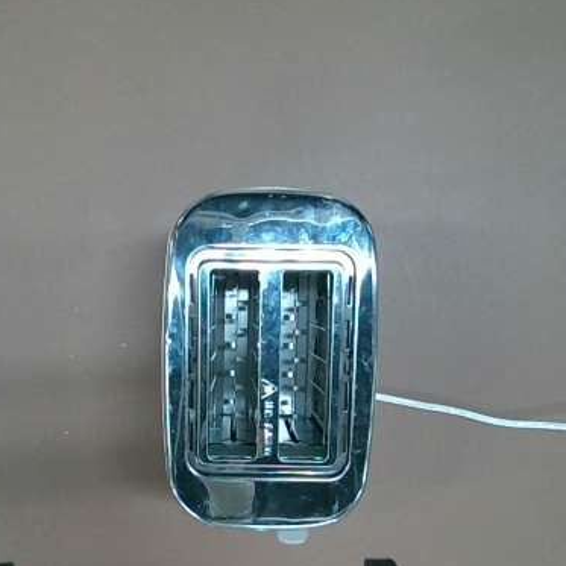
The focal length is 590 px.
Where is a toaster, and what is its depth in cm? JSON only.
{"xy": [270, 378], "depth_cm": 42.6}
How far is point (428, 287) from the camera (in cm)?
59.2
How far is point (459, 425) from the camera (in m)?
0.607
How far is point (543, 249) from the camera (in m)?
0.587
